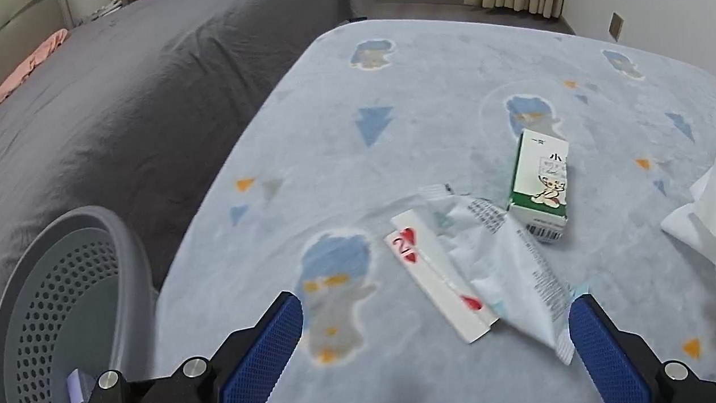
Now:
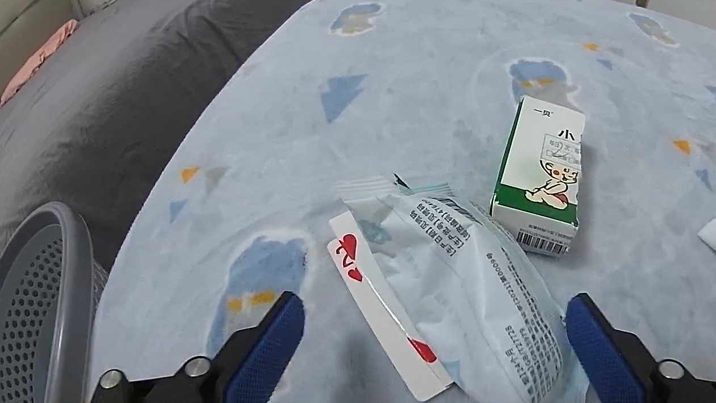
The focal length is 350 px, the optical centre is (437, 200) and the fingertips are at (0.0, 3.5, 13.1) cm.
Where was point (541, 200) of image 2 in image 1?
[541, 202]
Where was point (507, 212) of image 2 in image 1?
[519, 210]
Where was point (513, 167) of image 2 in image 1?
[520, 180]
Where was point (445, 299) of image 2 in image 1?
[490, 262]
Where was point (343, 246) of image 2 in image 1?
[402, 237]
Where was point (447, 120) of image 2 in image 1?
[464, 145]
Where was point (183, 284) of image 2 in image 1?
[257, 275]
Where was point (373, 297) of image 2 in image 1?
[429, 271]
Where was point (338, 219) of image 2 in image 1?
[399, 216]
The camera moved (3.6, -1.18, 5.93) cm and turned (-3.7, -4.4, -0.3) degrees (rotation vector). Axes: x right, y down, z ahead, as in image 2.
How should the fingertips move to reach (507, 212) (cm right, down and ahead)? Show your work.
In image 1: (519, 210)
Lens distortion: small
Corrected for the turn = (519, 210) rotated by (3.7, 4.4, 0.3) degrees = (548, 188)
Parallax in x = 548 - 507 = 41 px
Pixels from centre = 548 - 437 = 111 px
Depth = (focal length × move right - pixels from centre × move ahead) / parallax = (350 × 3.6 - 111 × 5.93) / 41 = (1260 - 658.23) / 41 = 601.77 / 41 = 14.7 cm
Right of the camera = (x - centre x) × depth / focal length = (507 - 437) × 14.7 / 350 = 2.9 cm
Down from the camera = (y - centre y) × depth / focal length = (212 - 200) × 14.7 / 350 = 0.5 cm
Offset = (right, down, depth) - fingertips = (2.9, 0.5, 14.7) - (0.0, 3.5, 13.1) = (2.9, -3.0, 1.6) cm
If I closed now, would that point be between the fingertips? no
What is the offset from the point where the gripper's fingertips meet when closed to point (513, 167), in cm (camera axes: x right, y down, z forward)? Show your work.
In image 1: (520, 180)
Lens distortion: small
Corrected for the turn = (520, 180) rotated by (3.7, 4.4, 0.3) degrees = (550, 157)
Parallax in x = 550 - 513 = 37 px
Pixels from centre = 550 - 437 = 113 px
Depth = (focal length × move right - pixels from centre × move ahead) / parallax = (350 × 3.6 - 113 × 5.93) / 37 = (1260 - 670.09) / 37 = 589.91 / 37 = 15.9 cm
Right of the camera = (x - centre x) × depth / focal length = (513 - 437) × 15.9 / 350 = 3.5 cm
Down from the camera = (y - centre y) × depth / focal length = (167 - 200) × 15.9 / 350 = -1.5 cm
Offset = (right, down, depth) - fingertips = (3.5, -1.5, 15.9) - (0.0, 3.5, 13.1) = (3.5, -5.0, 2.8) cm
If I closed now, would that point be between the fingertips? no
